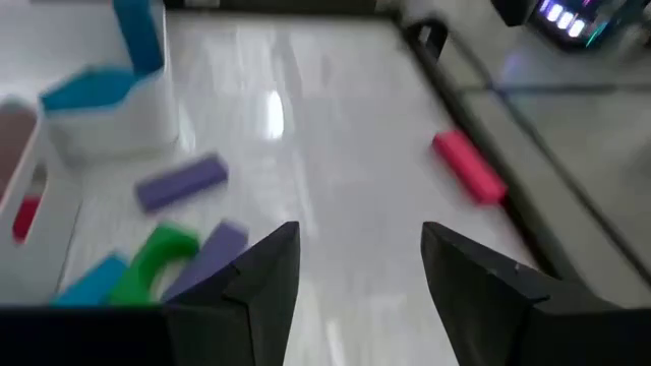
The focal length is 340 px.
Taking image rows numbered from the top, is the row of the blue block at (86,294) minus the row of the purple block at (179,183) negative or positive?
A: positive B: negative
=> A
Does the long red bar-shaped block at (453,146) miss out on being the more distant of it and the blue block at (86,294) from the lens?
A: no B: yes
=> A
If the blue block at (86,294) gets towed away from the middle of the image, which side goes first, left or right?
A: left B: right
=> A
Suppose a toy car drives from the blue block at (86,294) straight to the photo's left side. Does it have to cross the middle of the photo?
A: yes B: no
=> B
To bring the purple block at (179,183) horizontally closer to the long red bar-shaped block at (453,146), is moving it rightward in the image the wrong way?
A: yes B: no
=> B
